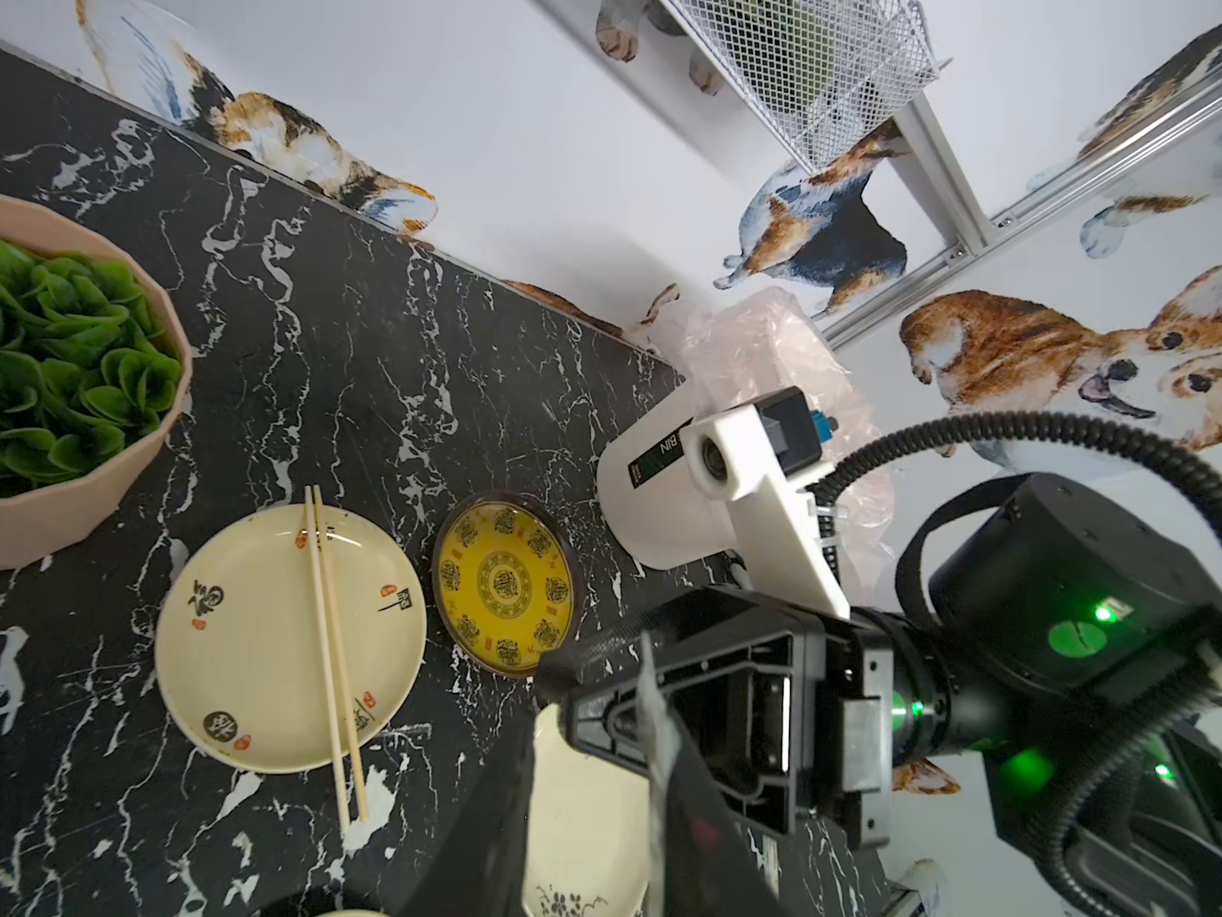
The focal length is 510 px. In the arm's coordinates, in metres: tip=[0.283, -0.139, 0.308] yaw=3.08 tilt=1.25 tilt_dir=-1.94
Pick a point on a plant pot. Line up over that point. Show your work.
Plant pot: pixel (55, 513)
Spot straight below the gripper: (221, 823)
Gap right in the image ≈ -0.115 m
Gap up in the image ≈ 0.091 m
Image right, in the arm's axes = (cos(yaw), sin(yaw)) = (cos(3.08), sin(3.08)) = (-0.998, 0.062)
Image up, in the arm's axes = (-sin(yaw), cos(yaw)) = (-0.062, -0.998)
Move = gap right × image right + gap up × image up = -0.115 × (-0.998, 0.062) + 0.091 × (-0.062, -0.998) = (0.109, -0.098) m
New position = tip + move = (0.283, -0.139) + (0.109, -0.098) = (0.392, -0.237) m
Distance to move = √(0.109² + (-0.098)²) = 0.147 m
Lined up already (within 0.02 m)? 0.147 ≥ 0.02, so no
